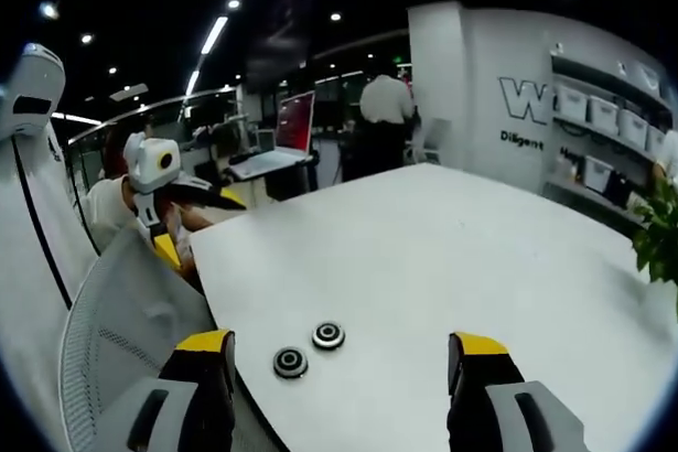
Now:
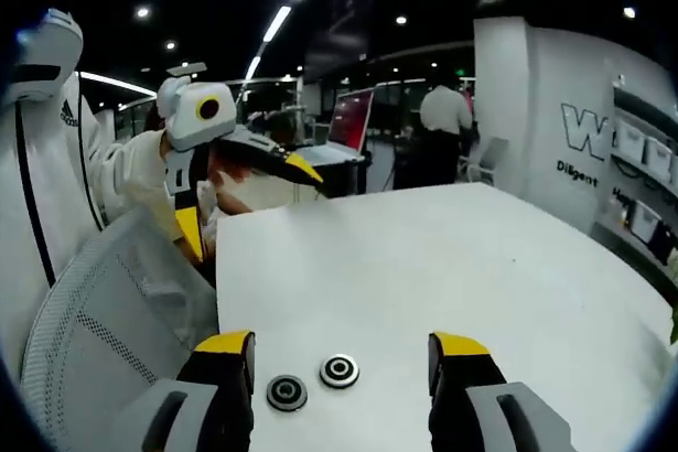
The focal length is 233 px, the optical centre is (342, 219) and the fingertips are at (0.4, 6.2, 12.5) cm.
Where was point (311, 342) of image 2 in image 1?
[298, 318]
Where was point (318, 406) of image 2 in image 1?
[315, 370]
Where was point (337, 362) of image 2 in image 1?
[325, 327]
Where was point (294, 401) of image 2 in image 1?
[297, 367]
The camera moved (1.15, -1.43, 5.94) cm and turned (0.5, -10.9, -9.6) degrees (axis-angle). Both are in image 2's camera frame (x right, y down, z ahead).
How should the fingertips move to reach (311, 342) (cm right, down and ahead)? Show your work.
Match in image 1: (298, 318)
Lens distortion: too large to triangulate
Estimated depth ≈ 26.5 cm
Right of the camera ≈ -4.0 cm
Down from the camera ≈ 15.6 cm
From the fingertips = (right, down, depth) − fingertips = (-4.0, 15.6, 26.5) − (0.4, 6.2, 12.5) = (-4.4, 9.4, 14.0) cm
Between the fingers? no
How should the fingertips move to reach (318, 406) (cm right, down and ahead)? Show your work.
Match in image 1: (315, 370)
Lens distortion: too large to triangulate
Estimated depth ≈ 18.5 cm
Right of the camera ≈ -2.6 cm
Down from the camera ≈ 19.5 cm
From the fingertips = (right, down, depth) − fingertips = (-2.6, 19.5, 18.5) − (0.4, 6.2, 12.5) = (-3.0, 13.3, 6.0) cm
Between the fingers? no
